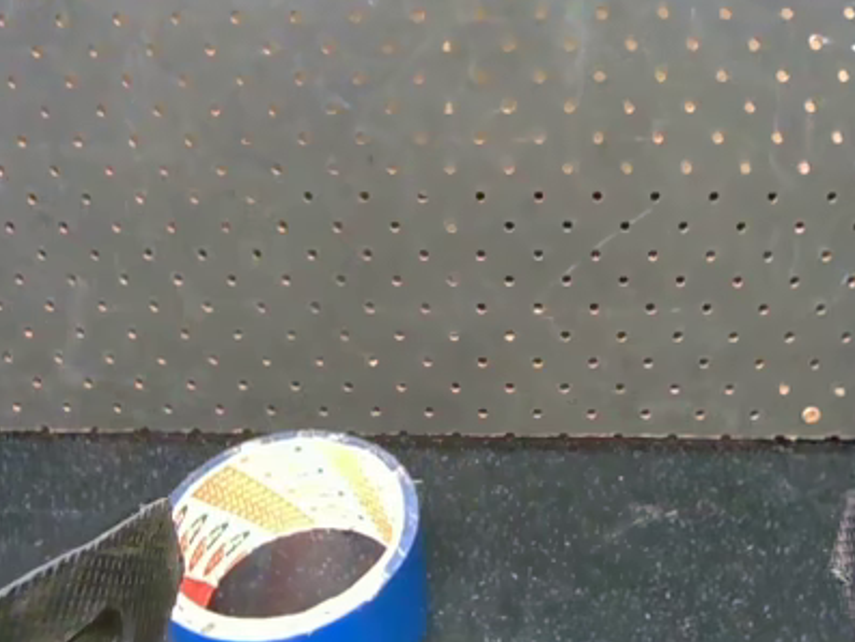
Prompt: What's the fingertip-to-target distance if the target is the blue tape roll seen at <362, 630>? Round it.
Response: 0.14 m.

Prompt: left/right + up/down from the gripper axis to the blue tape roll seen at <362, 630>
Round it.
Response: Left 0.05 m / down 0.12 m.

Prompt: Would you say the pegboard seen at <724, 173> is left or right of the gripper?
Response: Right.

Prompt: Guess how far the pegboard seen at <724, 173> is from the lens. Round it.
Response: 0.30 m.

